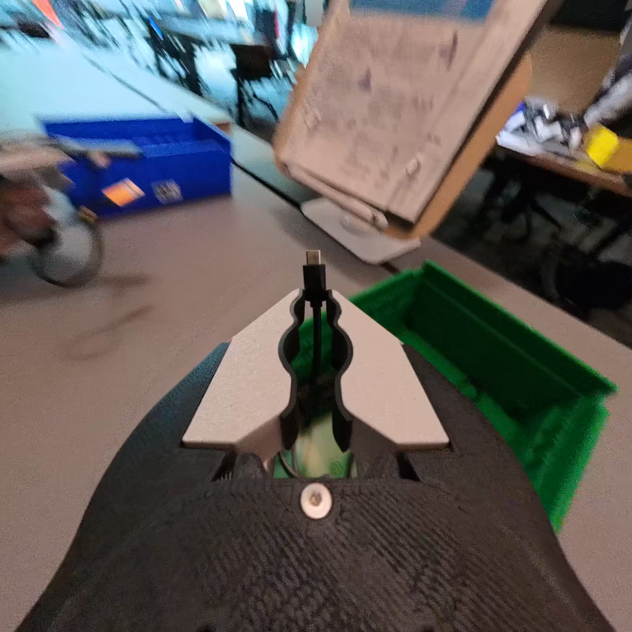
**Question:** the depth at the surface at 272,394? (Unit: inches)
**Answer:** approx. 3.0 in

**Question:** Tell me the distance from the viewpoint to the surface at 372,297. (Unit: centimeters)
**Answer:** approx. 28.7 cm

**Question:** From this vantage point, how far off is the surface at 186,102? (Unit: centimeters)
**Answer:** approx. 95.1 cm

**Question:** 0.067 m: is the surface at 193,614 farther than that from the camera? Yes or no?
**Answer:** no

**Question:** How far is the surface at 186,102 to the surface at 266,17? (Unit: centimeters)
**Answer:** approx. 382.2 cm

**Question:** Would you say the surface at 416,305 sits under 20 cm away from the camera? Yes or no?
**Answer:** no

